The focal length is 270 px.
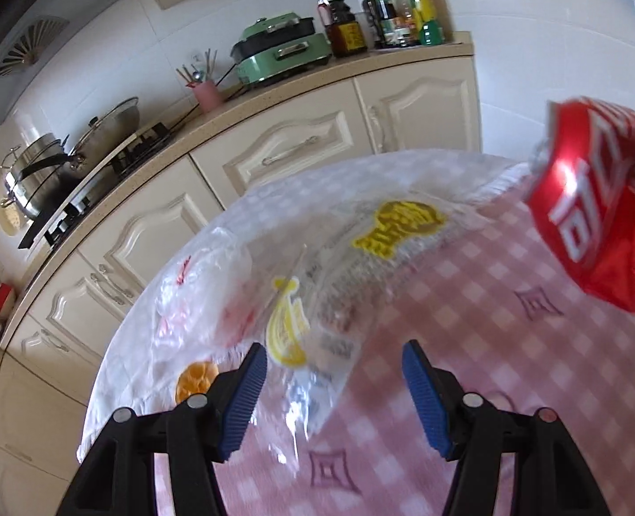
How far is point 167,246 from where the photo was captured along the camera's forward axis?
626mm

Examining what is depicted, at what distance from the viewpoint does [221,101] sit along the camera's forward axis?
2.634 feet

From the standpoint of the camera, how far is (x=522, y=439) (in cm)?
5.0

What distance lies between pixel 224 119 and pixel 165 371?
1.668 ft

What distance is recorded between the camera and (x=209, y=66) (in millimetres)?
776

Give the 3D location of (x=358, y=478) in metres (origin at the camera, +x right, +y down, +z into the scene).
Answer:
(0.017, 0.101, 0.094)

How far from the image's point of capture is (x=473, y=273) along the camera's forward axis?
148mm

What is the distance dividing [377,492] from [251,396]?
0.07 meters

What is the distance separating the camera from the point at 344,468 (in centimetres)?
9.9

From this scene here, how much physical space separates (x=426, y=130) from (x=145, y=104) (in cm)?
102.8

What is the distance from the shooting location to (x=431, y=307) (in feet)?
0.47

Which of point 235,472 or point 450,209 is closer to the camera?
point 235,472

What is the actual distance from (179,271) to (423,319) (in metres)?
0.18

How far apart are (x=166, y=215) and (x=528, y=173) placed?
2.234 feet

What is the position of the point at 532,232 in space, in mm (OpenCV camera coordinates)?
(152, -21, 149)

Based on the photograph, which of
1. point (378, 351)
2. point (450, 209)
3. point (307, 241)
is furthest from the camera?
point (307, 241)

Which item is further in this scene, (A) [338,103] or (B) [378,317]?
(A) [338,103]

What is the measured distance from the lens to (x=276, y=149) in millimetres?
586

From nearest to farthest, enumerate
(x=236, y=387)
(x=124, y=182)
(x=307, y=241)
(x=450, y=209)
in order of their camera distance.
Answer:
(x=236, y=387), (x=450, y=209), (x=307, y=241), (x=124, y=182)

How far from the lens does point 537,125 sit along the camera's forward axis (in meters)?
0.49

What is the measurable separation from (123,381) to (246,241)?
182 millimetres

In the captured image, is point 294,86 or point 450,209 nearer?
point 450,209

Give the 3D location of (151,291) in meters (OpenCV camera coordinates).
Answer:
(-0.187, 0.034, 0.264)
